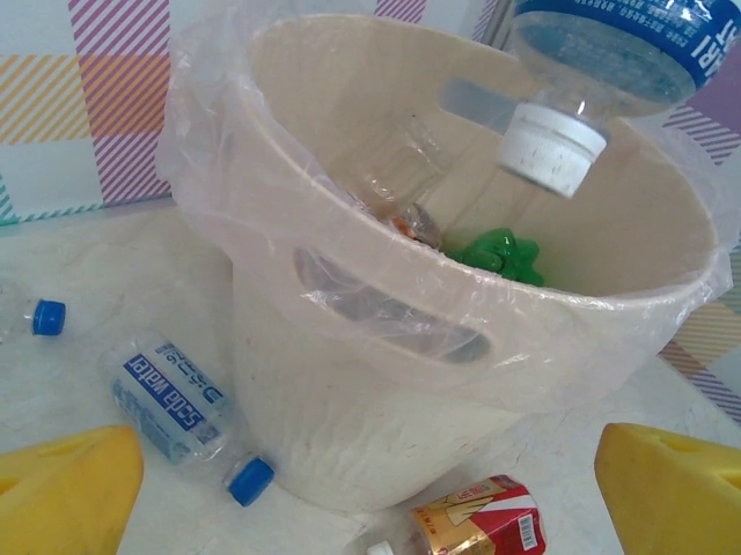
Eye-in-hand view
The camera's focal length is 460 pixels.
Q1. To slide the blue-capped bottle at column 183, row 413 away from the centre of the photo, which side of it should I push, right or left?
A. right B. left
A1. A. right

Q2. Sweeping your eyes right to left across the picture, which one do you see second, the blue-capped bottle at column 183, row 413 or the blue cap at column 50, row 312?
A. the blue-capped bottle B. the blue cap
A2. B. the blue cap

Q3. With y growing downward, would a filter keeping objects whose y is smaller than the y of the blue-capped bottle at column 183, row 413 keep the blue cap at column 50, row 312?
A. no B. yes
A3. B. yes

